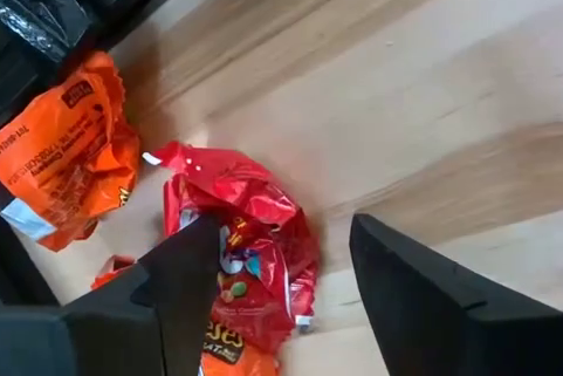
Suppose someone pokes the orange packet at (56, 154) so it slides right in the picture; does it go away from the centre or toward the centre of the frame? toward the centre
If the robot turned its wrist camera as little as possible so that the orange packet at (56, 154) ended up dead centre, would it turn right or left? left
